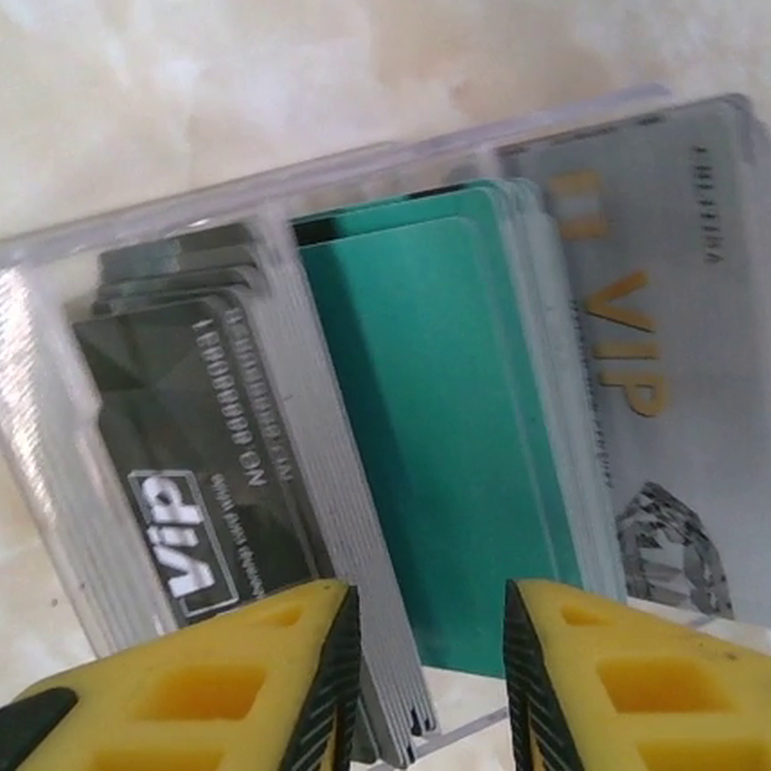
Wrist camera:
(1) Would rotating the camera to the right push the grey VIP card located at (x=651, y=194) further from the centre of view?
Solution: no
(2) To pass between the grey VIP card located at (x=651, y=194) and the teal credit card located at (x=412, y=275) without going around either, which side of the teal credit card located at (x=412, y=275) should the fingers skim past, left or right?
Solution: right
